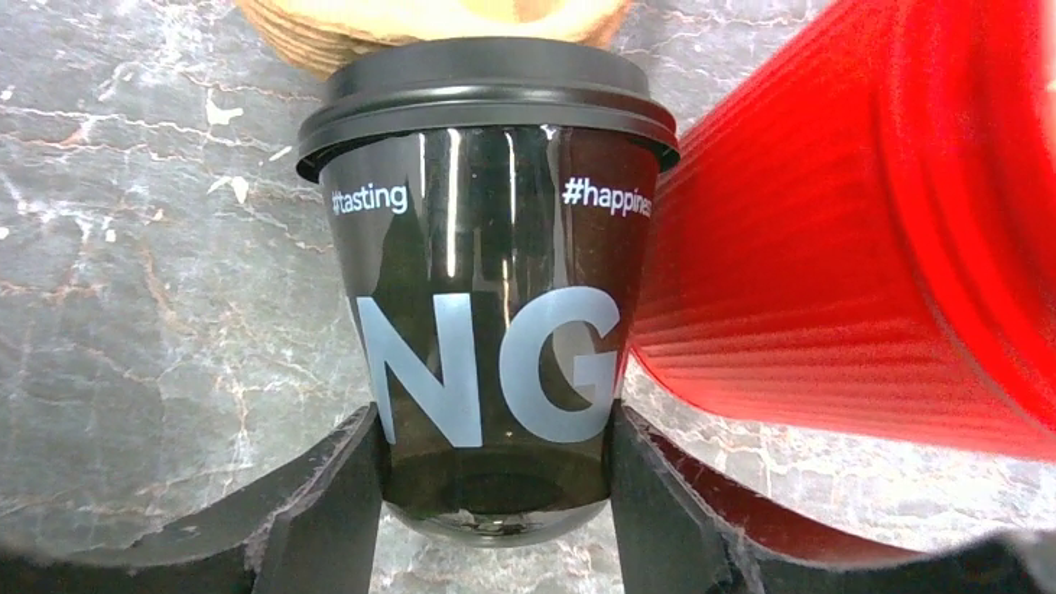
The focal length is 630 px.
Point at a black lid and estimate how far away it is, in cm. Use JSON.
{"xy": [454, 83], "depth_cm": 10.8}
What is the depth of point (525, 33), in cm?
13.9
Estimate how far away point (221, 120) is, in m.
0.202
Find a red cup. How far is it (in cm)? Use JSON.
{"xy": [879, 299], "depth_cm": 9.8}
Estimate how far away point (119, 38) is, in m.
0.199
